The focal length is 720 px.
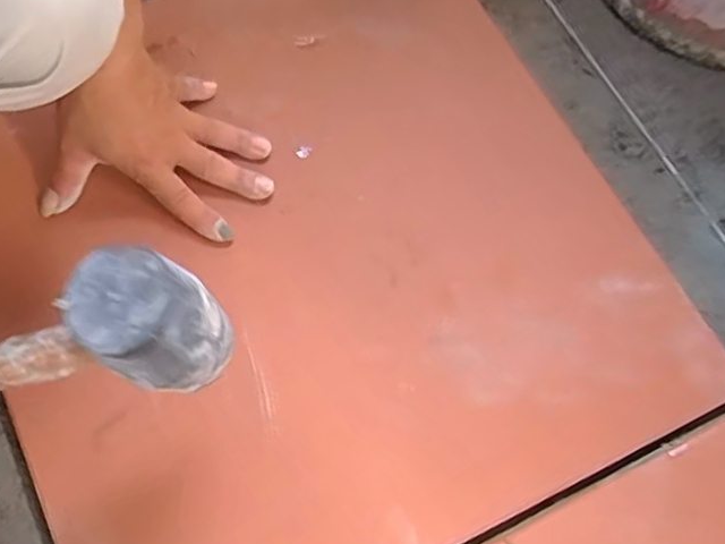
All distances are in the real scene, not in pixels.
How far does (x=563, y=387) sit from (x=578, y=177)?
178 mm

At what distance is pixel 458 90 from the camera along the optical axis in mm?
651

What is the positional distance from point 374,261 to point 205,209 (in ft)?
0.44

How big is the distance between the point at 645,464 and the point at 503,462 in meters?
0.10

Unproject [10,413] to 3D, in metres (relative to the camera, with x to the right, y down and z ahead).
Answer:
(-0.238, 0.096, 0.457)

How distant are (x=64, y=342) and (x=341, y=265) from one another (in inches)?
10.38

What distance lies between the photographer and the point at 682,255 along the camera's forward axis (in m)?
0.64

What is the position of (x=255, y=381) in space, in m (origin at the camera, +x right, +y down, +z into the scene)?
(-0.077, 0.077, 0.504)

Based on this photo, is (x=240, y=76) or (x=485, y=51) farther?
(x=485, y=51)

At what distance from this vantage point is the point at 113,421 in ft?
1.55

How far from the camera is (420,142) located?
2.047 ft

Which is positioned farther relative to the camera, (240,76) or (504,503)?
(240,76)

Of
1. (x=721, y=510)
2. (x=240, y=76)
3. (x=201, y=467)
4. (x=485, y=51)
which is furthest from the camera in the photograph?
(x=485, y=51)

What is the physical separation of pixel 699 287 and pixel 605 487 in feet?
0.67

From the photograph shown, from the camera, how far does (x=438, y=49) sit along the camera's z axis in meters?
0.66

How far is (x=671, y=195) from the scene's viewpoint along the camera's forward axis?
2.109 feet

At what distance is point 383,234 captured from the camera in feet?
1.89

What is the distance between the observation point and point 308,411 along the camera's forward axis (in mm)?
504

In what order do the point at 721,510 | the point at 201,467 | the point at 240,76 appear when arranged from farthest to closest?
1. the point at 240,76
2. the point at 721,510
3. the point at 201,467

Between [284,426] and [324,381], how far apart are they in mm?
44

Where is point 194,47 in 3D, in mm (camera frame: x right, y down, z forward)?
(-145, -192, 601)

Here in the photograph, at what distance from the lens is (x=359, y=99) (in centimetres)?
62.5
